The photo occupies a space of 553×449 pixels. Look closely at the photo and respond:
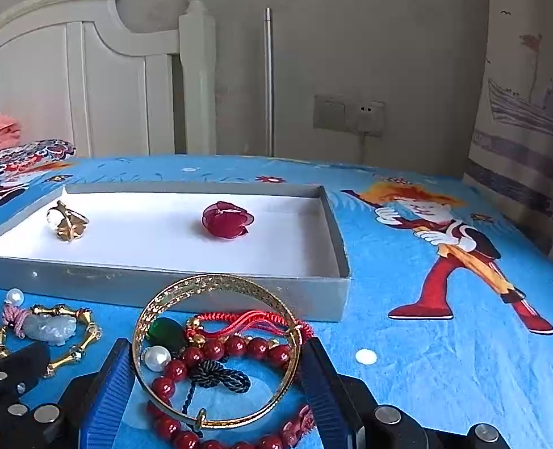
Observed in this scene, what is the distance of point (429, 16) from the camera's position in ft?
2.251

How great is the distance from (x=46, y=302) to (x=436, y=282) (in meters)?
0.296

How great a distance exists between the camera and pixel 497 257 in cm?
30.7

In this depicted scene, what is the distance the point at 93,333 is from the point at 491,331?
10.28 inches

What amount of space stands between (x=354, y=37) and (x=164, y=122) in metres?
0.557

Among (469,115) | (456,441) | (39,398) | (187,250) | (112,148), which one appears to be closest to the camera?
(456,441)

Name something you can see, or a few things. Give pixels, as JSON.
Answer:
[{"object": "gold bangle", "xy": [211, 289]}]

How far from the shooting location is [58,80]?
0.944 m

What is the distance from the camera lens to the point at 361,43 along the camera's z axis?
2.499 ft

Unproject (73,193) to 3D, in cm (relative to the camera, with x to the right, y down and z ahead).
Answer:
(-22.8, -4.1, 35.1)

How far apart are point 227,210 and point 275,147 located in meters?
0.650

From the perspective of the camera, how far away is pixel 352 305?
227 millimetres

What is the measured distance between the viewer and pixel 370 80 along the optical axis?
79.0 centimetres

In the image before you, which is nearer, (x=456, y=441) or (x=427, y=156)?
(x=456, y=441)

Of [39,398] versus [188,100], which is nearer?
[39,398]

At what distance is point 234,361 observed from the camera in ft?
0.572

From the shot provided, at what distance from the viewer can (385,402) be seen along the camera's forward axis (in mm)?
153

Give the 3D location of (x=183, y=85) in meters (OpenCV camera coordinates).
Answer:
(-0.229, -0.367, 0.844)
